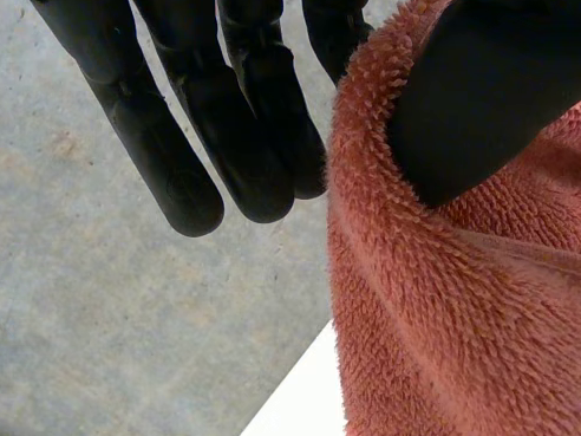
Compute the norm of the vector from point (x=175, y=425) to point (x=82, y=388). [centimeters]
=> ~12.8 cm
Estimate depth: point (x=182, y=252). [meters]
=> ~0.613 m
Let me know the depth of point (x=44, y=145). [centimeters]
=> ~57.5 cm
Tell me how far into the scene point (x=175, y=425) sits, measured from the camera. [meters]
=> ~0.616 m
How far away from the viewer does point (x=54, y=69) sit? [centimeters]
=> ~57.6 cm
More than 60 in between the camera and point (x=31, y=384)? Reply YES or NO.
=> NO
